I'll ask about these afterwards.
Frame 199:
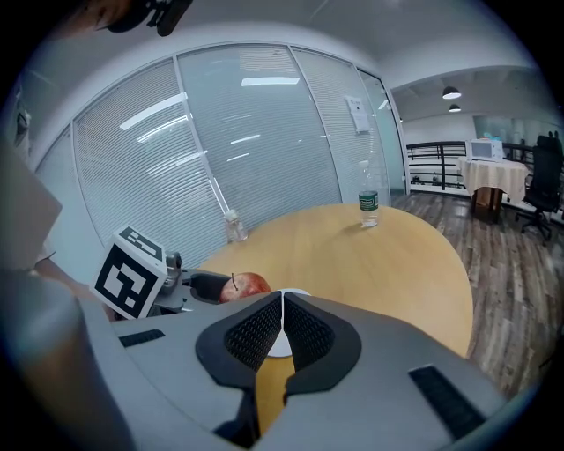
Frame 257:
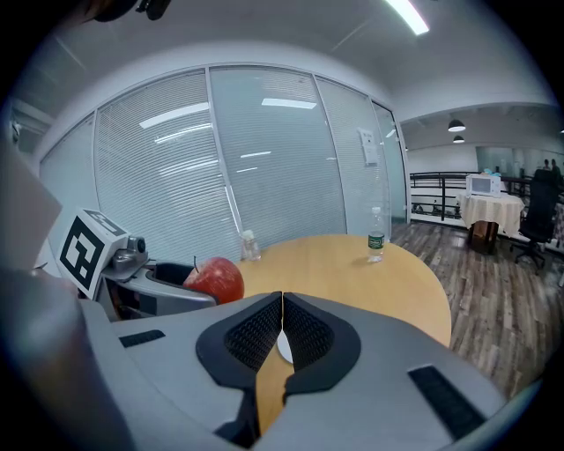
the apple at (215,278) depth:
12.9cm.
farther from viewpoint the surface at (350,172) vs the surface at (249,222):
The surface at (350,172).
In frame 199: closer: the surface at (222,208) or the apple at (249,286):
The apple at (249,286).
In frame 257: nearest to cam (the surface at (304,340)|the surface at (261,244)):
The surface at (304,340).
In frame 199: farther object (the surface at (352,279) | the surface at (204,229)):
The surface at (204,229).
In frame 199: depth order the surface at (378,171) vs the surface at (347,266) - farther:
The surface at (378,171).
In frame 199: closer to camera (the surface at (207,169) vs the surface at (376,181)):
The surface at (207,169).
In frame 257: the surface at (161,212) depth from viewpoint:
72.6cm.
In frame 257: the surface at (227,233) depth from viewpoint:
93.5cm.
